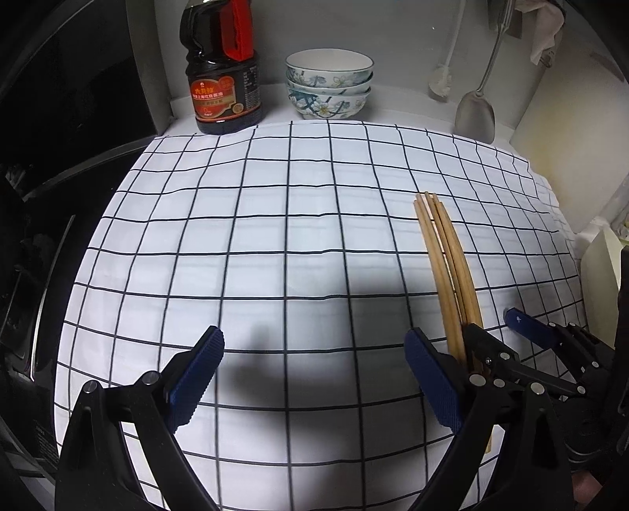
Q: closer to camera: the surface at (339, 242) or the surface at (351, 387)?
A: the surface at (351, 387)
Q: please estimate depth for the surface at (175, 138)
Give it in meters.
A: It's roughly 0.266m from the lens.
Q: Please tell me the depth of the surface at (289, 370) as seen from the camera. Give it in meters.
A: The surface at (289, 370) sits about 0.144m away.
